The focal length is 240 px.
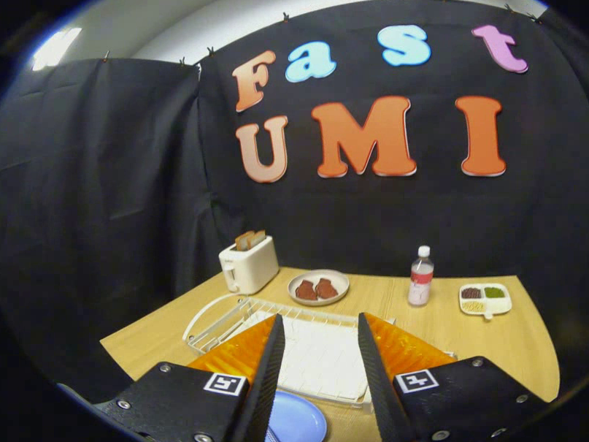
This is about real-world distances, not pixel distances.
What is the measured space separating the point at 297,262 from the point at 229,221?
0.42m

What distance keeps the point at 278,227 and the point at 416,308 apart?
2.203 ft

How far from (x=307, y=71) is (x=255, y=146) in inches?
16.55

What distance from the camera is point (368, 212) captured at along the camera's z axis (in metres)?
0.79

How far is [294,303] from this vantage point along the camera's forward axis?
656 millimetres

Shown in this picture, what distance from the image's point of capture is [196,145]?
1.13 metres

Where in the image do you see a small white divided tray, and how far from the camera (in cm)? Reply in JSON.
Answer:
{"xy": [485, 299], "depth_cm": 44.1}

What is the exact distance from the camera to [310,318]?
0.57 meters

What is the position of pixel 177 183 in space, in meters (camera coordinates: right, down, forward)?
(-0.580, -0.207, 1.070)

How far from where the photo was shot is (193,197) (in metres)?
1.13

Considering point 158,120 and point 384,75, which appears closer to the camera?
point 384,75

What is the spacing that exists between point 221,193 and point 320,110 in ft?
2.20

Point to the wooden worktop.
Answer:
[501, 341]

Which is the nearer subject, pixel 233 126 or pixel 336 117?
pixel 336 117

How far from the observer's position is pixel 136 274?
35.93 inches

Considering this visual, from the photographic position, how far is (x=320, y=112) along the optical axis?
0.77 m

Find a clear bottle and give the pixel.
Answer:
[421,277]

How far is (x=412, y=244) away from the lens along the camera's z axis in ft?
2.39

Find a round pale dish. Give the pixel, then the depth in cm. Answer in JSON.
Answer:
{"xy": [319, 287], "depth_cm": 70.3}

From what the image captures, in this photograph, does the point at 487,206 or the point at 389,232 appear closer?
the point at 487,206

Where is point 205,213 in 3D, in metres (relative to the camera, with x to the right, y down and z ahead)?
(-0.447, -0.041, 1.140)
